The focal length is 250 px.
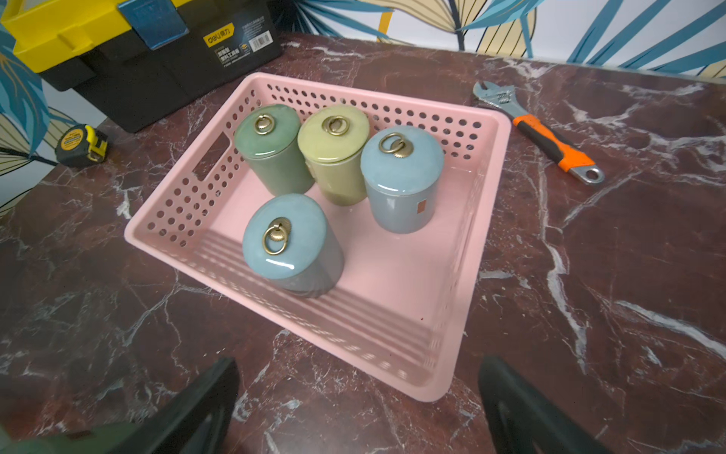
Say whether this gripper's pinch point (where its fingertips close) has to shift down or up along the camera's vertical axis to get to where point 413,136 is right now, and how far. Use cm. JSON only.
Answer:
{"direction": "up", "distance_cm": 12.9}

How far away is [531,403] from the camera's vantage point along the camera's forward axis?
69 mm

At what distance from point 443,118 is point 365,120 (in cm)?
8.8

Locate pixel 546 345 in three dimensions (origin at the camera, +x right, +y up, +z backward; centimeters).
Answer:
(17.8, -10.6, -23.9)

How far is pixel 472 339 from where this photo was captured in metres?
0.250

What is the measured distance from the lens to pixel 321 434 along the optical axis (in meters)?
0.236

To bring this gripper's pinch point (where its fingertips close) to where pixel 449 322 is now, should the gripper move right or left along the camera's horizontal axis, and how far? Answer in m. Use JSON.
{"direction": "right", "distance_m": 0.067}

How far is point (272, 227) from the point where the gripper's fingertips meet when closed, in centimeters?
15.4

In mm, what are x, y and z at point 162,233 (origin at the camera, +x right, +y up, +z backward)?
(-229, -11, -302)

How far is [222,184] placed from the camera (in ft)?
1.183

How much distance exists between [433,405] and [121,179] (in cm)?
55.8

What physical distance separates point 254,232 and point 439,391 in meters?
0.186

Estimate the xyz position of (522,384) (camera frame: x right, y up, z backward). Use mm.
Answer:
(49, -45, -76)

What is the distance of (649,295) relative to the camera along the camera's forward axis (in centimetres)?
24.2

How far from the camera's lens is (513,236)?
11.30 inches

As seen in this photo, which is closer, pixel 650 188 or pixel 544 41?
pixel 650 188

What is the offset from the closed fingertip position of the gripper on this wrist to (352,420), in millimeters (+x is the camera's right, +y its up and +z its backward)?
(-4, -121, -142)

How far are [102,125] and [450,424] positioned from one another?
0.745 m

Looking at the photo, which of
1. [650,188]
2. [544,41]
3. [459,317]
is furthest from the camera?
[544,41]

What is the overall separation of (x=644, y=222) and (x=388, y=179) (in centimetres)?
28.2

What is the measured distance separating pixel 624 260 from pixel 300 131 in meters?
0.361

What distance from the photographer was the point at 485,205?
0.717 ft

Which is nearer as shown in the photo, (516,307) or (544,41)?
(516,307)

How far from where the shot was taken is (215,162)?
14.93 inches

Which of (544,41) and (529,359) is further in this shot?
(544,41)

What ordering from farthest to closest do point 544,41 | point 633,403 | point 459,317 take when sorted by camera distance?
point 544,41 → point 633,403 → point 459,317

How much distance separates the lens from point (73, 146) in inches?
17.30
